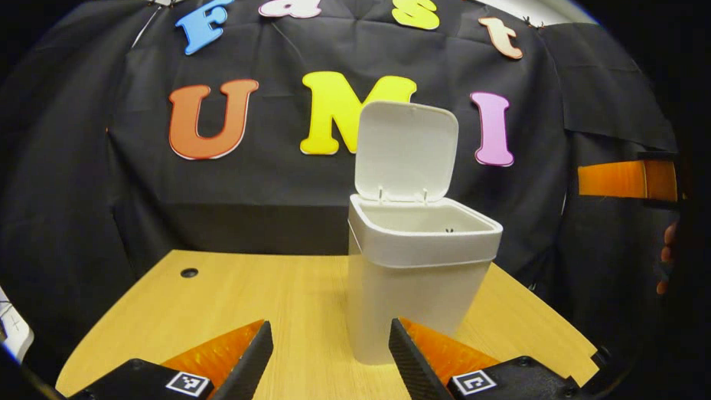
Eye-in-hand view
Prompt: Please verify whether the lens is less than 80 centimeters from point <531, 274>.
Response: No.

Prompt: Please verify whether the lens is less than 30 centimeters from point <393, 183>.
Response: No.

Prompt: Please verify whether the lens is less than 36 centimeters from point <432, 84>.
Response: No.

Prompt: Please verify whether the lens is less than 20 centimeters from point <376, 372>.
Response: No.

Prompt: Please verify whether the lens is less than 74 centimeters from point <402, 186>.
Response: Yes.

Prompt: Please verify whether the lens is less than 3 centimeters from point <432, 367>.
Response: No.

